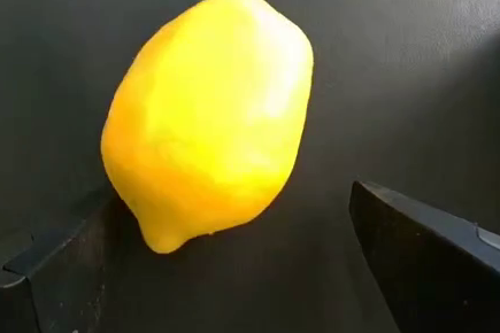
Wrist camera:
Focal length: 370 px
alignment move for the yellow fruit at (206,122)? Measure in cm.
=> It needs 1.2 cm left and 3.2 cm up.
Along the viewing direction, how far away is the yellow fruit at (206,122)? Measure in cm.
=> It's 7.8 cm away.
